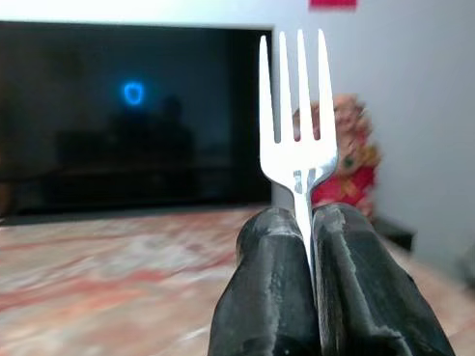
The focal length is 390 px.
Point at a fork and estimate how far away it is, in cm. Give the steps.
Location: (293, 164)
Opposite edges: (260, 156), (336, 156)
Size in the image = 336 - 260 = 76 px
Real size ≈ 2.3 cm
Depth = focal length * real size / size in the image = 390 * 2.3 / 76 = 11.8 cm
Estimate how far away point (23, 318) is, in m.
0.45
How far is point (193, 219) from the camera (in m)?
0.86
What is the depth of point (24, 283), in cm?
54.4
